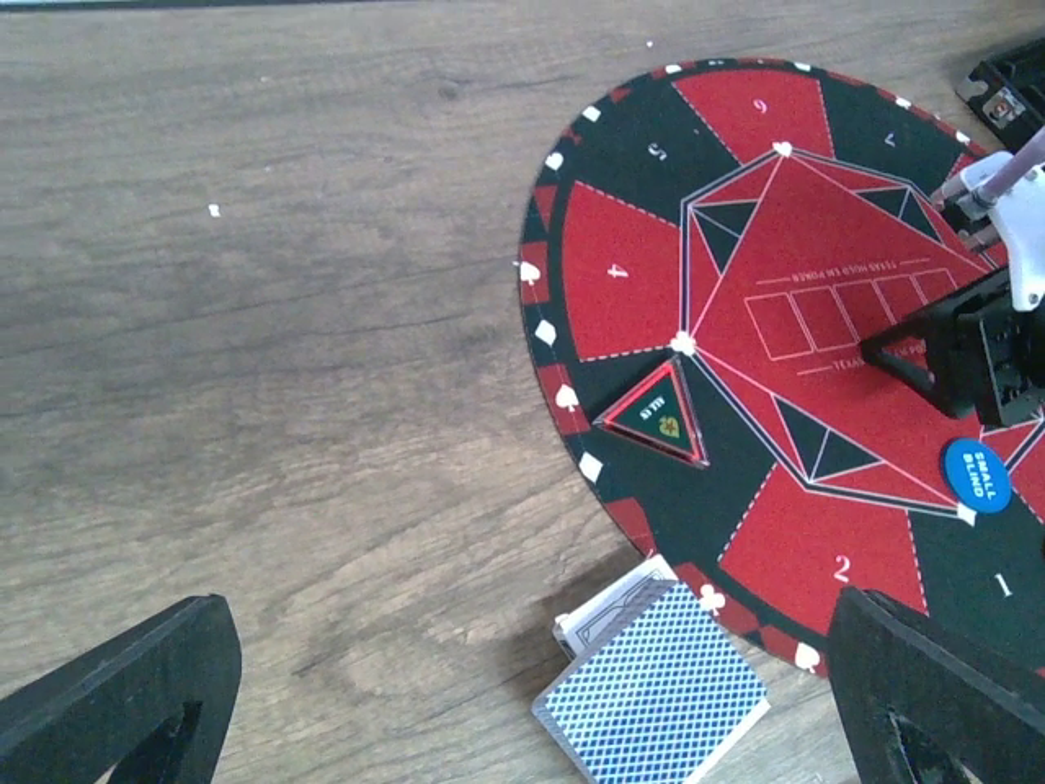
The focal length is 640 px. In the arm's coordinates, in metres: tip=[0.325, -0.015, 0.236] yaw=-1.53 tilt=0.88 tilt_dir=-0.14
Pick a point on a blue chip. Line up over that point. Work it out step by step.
Blue chip: at (977, 477)
Spot straight below the gripper: (430, 668)
Error right in the image ≈ 0.342 m
Error up in the image ≈ 0.111 m
Image right, in the arm's axes = (cos(yaw), sin(yaw)) = (cos(-1.53), sin(-1.53)) = (0.041, -0.999)
Image up, in the arm's axes = (-sin(yaw), cos(yaw)) = (0.999, 0.041)
Move = error right · image right + error up · image up = 0.342 · (0.041, -0.999) + 0.111 · (0.999, 0.041) = (0.125, -0.337) m
Goal = tip + move = (0.325, -0.015) + (0.125, -0.337) = (0.450, -0.352) m
Distance to move = √(0.125² + (-0.337)²) = 0.359 m
Lined up before the move (within 0.02 m)? 0.359 ≥ 0.02, so no
